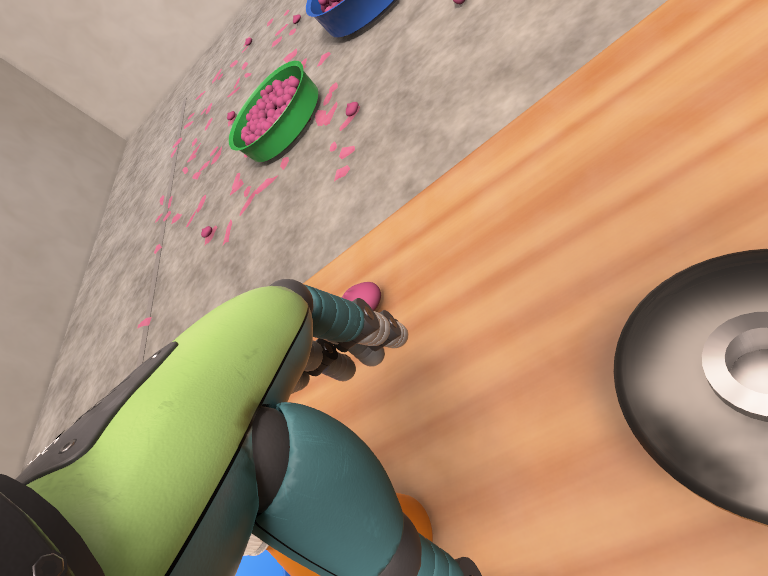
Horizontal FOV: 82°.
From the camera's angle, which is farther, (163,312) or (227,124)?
(227,124)

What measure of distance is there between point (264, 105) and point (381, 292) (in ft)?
9.07

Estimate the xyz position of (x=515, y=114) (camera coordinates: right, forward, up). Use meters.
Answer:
(0.480, 1.619, 0.633)

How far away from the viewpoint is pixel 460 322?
375 mm

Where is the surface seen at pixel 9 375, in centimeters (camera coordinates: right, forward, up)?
(-282.7, 334.7, -66.1)

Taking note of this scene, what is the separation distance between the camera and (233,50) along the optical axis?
15.264ft

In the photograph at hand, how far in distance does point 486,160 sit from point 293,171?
7.358ft

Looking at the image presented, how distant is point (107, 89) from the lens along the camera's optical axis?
557.8 centimetres

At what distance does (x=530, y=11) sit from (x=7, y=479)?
7.290 ft

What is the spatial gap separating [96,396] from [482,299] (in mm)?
3209

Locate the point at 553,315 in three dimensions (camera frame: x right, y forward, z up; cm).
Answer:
(12.5, 32.7, -2.0)

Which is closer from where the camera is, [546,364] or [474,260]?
[546,364]

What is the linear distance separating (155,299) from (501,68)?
250.4 centimetres

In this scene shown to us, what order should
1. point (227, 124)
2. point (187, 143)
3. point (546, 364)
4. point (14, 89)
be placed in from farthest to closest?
point (14, 89) > point (187, 143) > point (227, 124) > point (546, 364)

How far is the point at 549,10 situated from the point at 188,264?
2416mm

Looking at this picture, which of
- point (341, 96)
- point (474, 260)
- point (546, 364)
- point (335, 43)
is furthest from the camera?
point (335, 43)

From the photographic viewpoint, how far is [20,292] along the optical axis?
376.4cm

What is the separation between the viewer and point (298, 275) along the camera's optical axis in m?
2.03

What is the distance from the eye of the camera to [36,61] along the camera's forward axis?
520.2 centimetres

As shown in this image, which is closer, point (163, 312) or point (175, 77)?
point (163, 312)

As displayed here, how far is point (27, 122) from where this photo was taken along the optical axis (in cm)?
487.3

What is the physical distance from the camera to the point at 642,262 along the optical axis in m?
0.30

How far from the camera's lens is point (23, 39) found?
16.488ft
